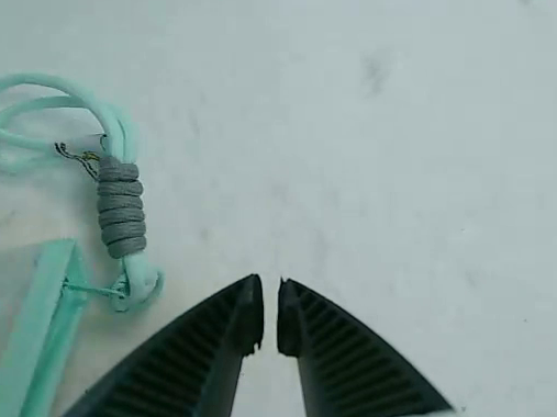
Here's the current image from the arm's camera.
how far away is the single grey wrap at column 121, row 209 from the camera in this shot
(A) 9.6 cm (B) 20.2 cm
B
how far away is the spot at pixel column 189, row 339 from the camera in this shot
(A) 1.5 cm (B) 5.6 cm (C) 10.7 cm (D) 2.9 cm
C
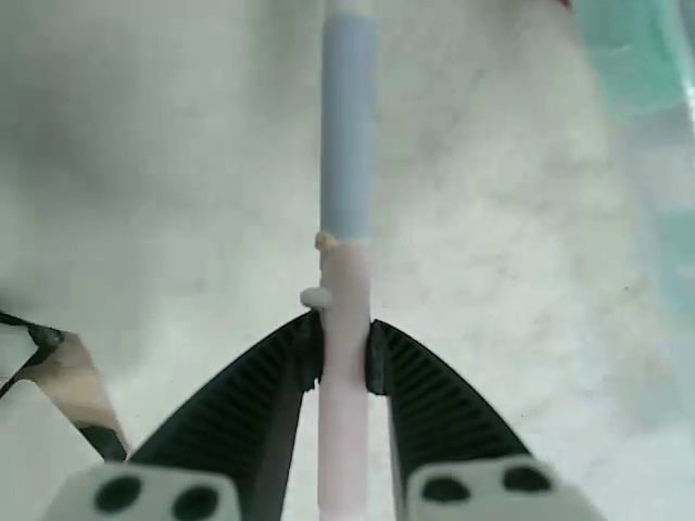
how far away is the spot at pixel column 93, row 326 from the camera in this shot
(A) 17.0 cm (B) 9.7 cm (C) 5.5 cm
A
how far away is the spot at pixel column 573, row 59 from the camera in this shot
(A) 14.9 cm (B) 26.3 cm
A
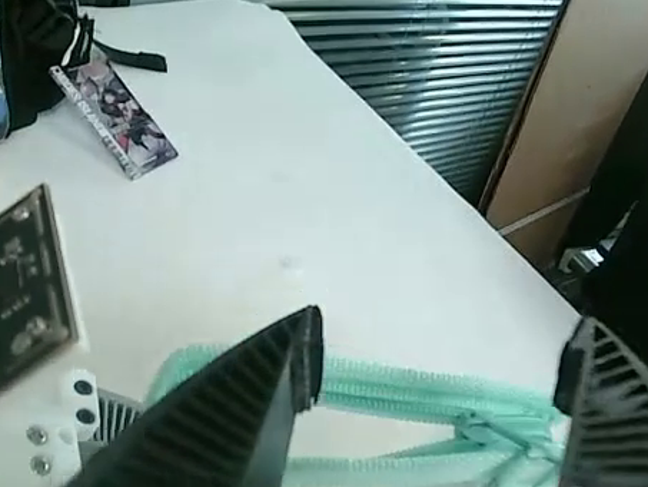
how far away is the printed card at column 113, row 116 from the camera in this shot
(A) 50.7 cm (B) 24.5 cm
A
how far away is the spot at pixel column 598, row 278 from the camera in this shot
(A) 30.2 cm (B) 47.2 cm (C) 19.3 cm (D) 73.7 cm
D
